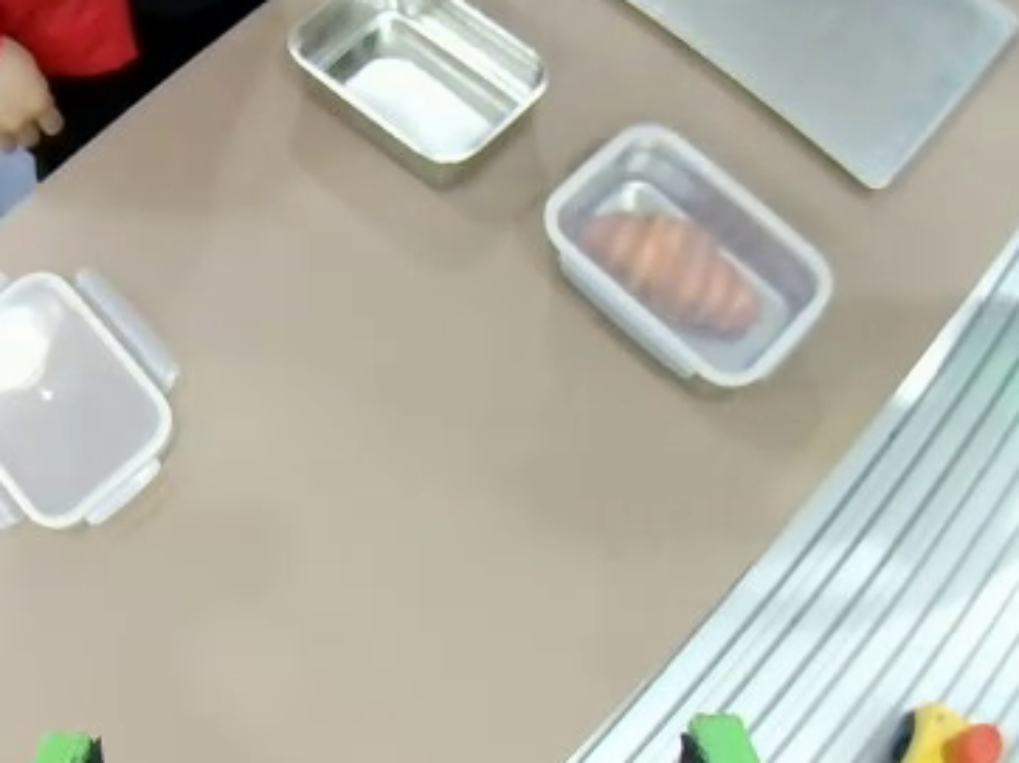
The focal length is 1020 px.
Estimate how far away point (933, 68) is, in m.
0.784
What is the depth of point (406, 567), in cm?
68.8
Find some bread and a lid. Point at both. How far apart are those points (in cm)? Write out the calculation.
Bread: at (662, 257), depth ≈ 71.6 cm
Lid: at (49, 398), depth ≈ 72.6 cm
Gap across the image ≈ 46.2 cm
Depth gap = 72.6 - 71.6 = 1.0 cm
Total distance = √(gap across the image² + depth gap²) = √(46.2² + 1.0²) = 46.2 cm
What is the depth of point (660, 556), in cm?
68.3
